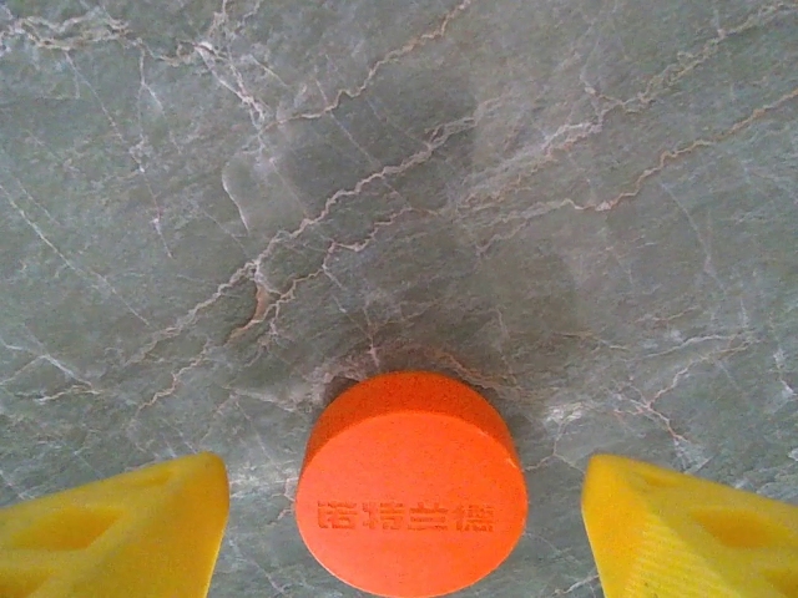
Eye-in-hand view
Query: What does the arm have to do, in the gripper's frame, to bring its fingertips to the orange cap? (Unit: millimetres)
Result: Approximately 1mm right, 12mm down and 7mm forward.
